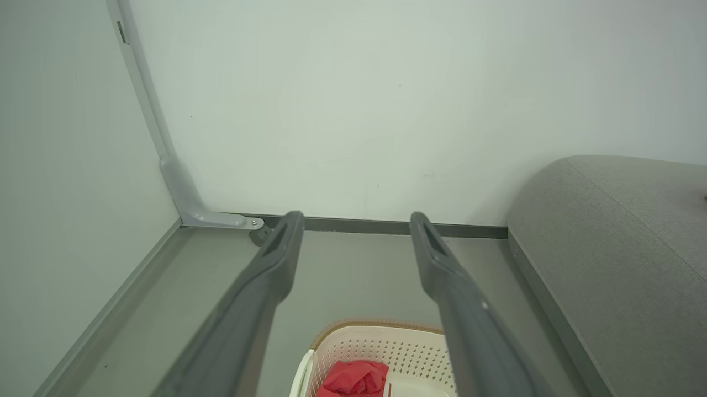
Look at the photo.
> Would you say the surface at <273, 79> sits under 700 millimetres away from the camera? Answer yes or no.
Yes.
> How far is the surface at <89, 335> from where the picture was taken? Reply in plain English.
About 453 millimetres.
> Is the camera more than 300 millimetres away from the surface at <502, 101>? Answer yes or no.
Yes.
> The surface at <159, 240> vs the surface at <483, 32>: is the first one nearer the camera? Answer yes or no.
No.
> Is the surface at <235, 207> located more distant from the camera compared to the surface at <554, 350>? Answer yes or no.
Yes.
